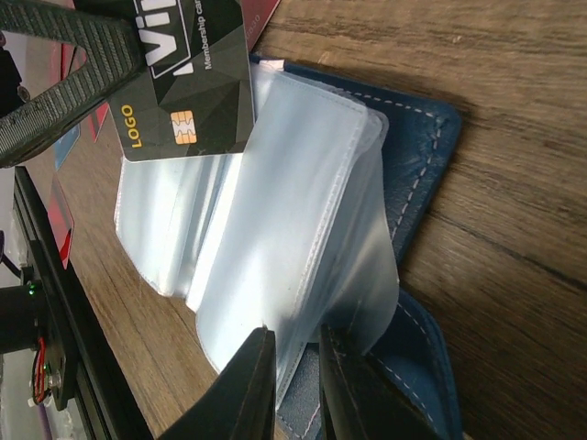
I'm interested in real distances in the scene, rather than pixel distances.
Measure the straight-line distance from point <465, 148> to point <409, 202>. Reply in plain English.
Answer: About 1.6 centimetres apart.
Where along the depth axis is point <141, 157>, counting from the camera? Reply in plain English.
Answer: Estimated at 13.0 centimetres.
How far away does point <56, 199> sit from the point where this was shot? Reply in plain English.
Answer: 34.6 centimetres or so.
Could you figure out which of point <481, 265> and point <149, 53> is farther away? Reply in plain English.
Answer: My answer is point <149, 53>.
